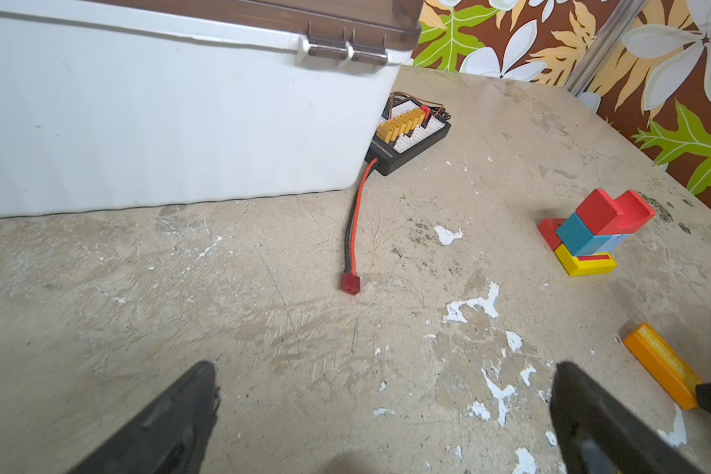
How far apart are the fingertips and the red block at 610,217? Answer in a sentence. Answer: The red block at 610,217 lies roughly 11.4 inches from the fingertips.
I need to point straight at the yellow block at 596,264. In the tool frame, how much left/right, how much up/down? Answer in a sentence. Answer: The alignment correction needed for the yellow block at 596,264 in gripper coordinates is 8.5 inches right and 4.9 inches down.
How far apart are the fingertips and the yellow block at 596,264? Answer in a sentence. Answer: The yellow block at 596,264 lies roughly 12.7 inches from the fingertips.
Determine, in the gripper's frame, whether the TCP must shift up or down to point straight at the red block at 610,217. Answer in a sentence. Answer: For pointing at the red block at 610,217, the required vertical shift in the gripper's own frame is down.
